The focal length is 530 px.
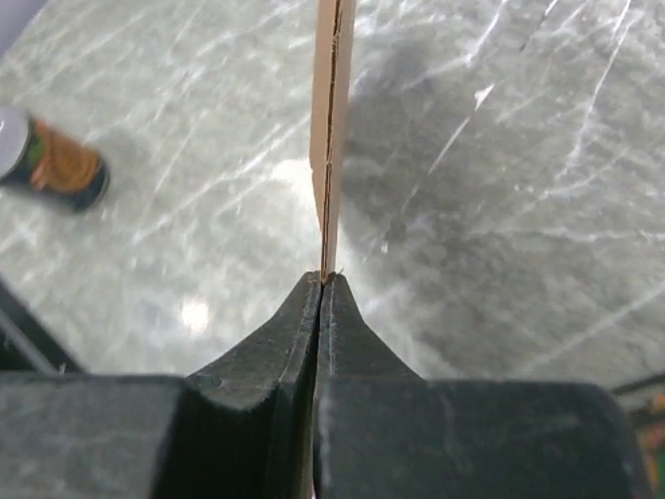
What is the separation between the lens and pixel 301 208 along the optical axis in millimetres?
476

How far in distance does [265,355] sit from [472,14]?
18.60 inches

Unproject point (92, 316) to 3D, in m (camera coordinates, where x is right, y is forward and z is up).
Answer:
(-0.228, 0.507, -0.063)

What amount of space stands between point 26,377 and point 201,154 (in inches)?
19.74

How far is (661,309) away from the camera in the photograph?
0.388 metres

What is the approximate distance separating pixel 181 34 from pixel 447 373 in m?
0.436

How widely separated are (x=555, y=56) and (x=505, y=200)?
0.453 feet

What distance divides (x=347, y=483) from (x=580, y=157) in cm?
45.2

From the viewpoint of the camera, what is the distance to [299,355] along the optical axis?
9.0 cm

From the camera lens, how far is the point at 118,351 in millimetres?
493

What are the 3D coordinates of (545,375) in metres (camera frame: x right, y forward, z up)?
(0.161, 0.399, -0.095)

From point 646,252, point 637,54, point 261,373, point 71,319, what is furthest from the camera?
point 71,319

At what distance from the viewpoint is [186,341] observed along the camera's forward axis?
18.81 inches

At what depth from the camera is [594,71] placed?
0.435 meters

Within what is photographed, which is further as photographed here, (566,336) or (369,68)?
(369,68)

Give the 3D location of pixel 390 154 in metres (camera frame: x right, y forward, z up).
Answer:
(0.051, 0.466, 0.085)

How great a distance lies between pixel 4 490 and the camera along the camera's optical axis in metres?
0.031

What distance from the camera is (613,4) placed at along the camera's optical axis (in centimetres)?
44.3

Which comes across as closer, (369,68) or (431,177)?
(431,177)

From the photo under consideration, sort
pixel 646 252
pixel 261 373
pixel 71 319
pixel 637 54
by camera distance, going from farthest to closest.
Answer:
pixel 71 319, pixel 637 54, pixel 646 252, pixel 261 373

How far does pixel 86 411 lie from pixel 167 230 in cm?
49.4

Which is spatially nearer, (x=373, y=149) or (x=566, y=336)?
(x=566, y=336)

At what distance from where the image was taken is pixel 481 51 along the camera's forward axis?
18.28 inches
